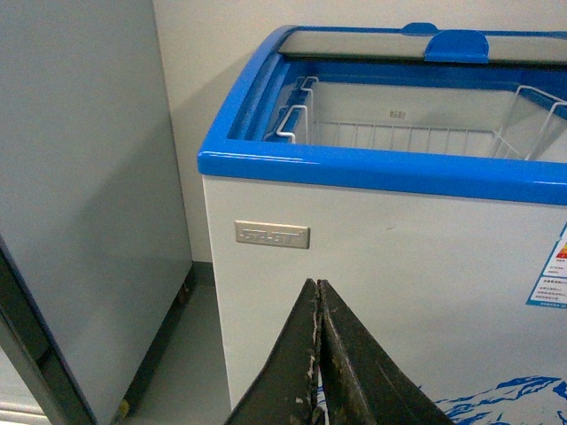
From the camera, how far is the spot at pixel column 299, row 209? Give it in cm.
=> 32.6 centimetres.
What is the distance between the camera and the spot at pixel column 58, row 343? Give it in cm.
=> It's roughly 59.1 centimetres from the lens.
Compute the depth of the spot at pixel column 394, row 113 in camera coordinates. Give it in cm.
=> The depth is 76.4 centimetres.
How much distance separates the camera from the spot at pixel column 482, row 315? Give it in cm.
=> It's roughly 35.3 centimetres from the lens.
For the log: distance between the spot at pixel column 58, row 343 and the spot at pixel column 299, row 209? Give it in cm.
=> 52.2 centimetres
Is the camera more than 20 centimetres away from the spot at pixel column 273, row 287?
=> yes
